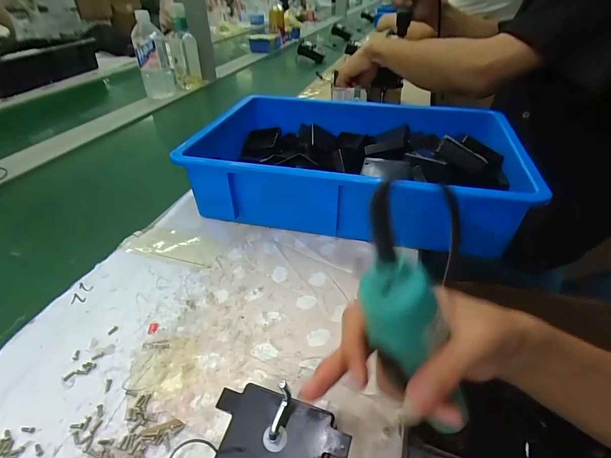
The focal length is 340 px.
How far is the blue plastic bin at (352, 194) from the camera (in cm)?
48.5
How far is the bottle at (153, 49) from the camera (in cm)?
89.6
